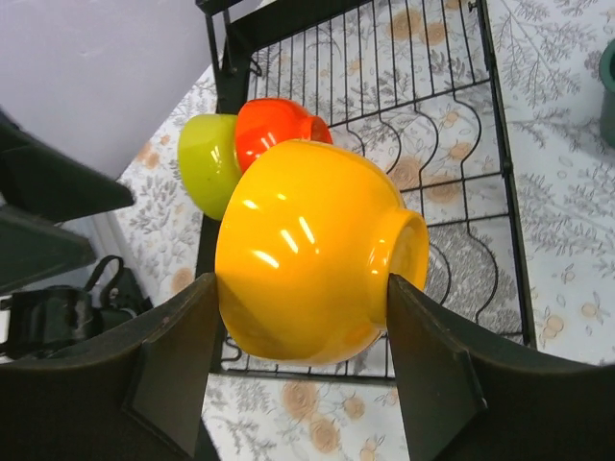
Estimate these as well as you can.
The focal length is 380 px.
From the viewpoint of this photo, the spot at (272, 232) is 5.4 in away.
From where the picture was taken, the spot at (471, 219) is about 12.8 in away.
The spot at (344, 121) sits 16.6 in from the camera.
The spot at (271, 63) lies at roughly 19.7 in from the camera.
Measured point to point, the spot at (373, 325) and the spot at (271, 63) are 17.4 in apart.
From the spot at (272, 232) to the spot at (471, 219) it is 9.6 in.
